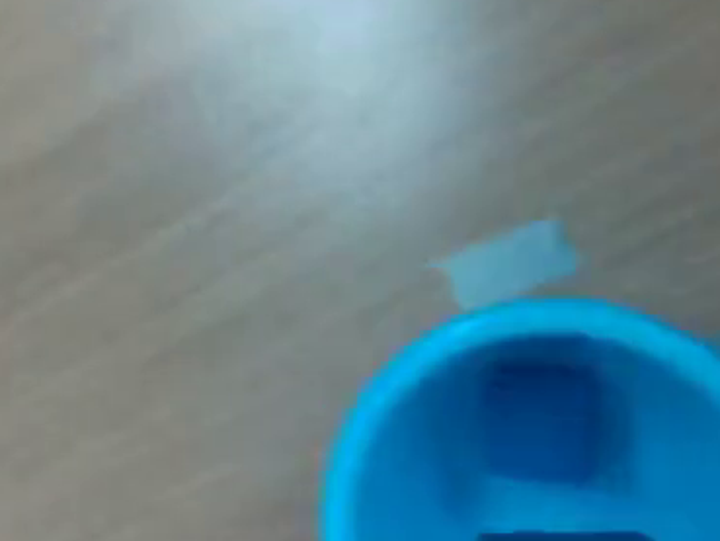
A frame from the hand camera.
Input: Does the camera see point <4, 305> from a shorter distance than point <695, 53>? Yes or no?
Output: no
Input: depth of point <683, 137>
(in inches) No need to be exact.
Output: 12
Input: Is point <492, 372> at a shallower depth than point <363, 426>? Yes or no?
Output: no
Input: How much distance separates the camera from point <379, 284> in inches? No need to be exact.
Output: 13
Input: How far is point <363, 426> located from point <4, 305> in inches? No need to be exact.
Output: 6
